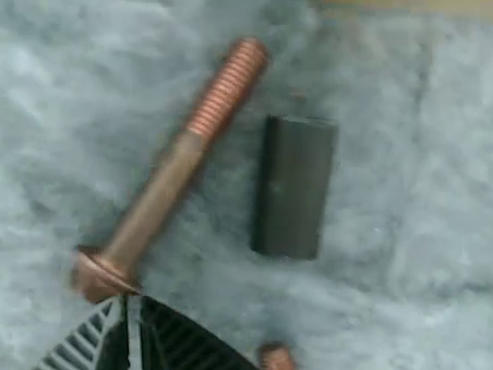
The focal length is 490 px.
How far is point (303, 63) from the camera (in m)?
0.134
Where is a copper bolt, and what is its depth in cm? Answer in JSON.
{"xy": [167, 176], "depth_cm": 12.9}
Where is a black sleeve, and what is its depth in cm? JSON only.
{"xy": [292, 187], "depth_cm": 12.9}
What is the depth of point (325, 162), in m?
0.127
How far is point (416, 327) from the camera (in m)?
0.150
